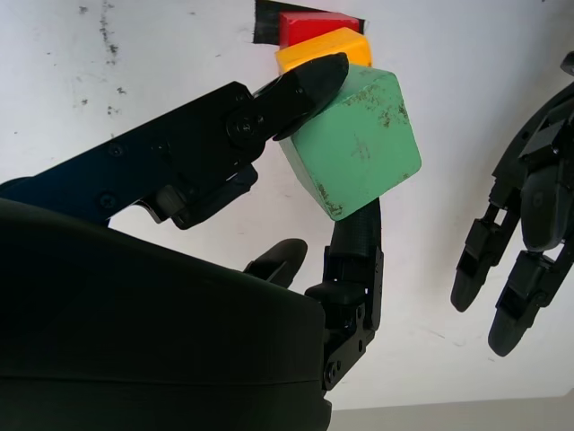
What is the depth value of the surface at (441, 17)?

It's roughly 28.0 centimeters from the lens.

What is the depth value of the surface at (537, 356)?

It's roughly 64.1 centimeters from the lens.

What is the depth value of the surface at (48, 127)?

It's roughly 28.4 centimeters from the lens.

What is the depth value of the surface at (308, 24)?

It's roughly 22.6 centimeters from the lens.

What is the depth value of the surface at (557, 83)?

It's roughly 32.7 centimeters from the lens.

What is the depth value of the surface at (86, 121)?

It's roughly 28.6 centimeters from the lens.

